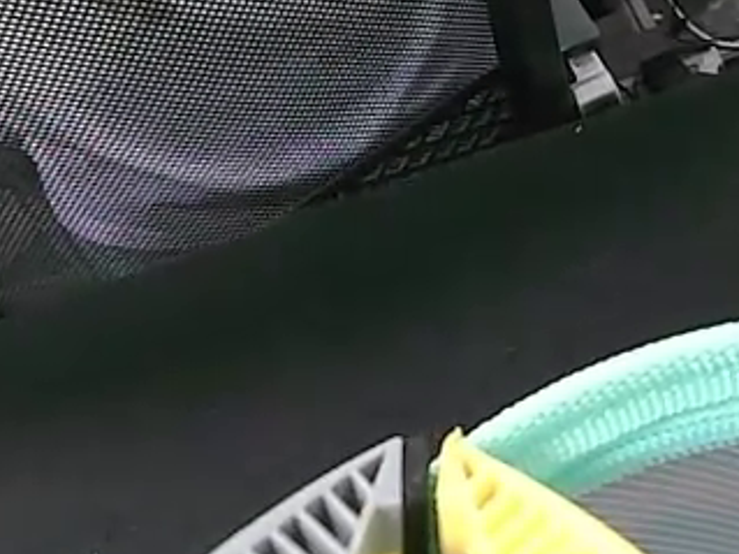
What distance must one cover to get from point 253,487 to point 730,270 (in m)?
0.184

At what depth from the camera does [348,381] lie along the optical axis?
0.386 metres

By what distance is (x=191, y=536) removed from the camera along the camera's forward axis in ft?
1.257

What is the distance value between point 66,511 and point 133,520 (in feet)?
0.117

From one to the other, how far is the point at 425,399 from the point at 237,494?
7.8 centimetres

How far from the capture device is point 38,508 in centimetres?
43.1

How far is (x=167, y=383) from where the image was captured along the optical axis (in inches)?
17.06

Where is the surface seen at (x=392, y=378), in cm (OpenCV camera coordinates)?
(0.8, 3.7, 37.7)

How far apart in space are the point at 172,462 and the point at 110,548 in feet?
0.124

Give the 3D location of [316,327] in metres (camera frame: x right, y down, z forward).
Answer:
(-0.020, 0.020, 0.409)

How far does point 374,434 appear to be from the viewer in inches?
14.45

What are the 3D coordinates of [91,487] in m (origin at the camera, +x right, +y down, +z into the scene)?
(-0.108, 0.083, 0.423)

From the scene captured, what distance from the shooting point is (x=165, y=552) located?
38.5cm

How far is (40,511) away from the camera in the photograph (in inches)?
16.91

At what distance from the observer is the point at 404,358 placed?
0.379m

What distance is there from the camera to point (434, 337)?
1.239 ft
